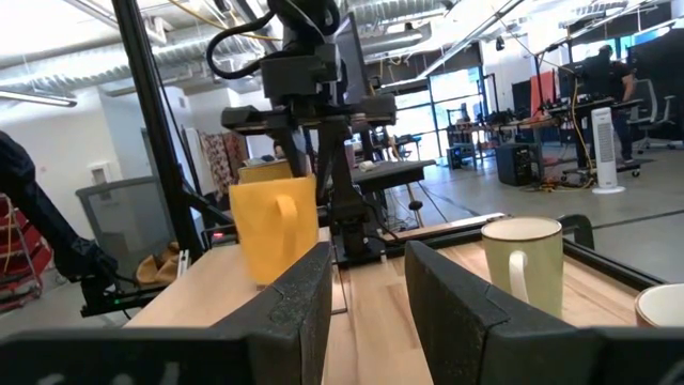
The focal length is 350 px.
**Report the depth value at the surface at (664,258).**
2.26 m

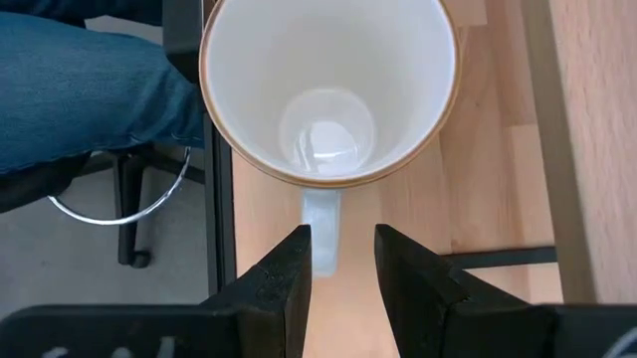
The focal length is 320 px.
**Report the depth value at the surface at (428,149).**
0.22 m

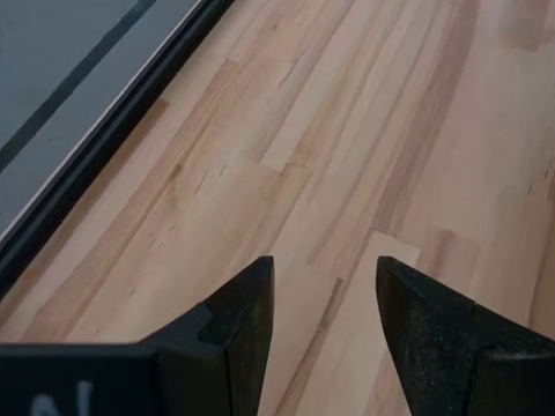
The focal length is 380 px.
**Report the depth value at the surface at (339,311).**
0.29 m

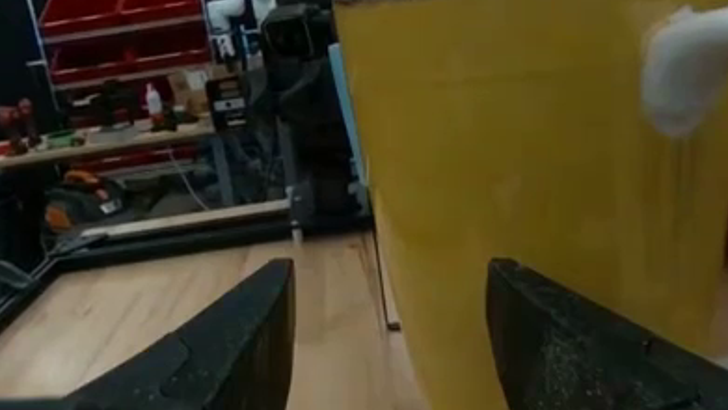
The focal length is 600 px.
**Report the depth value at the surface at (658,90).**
0.11 m

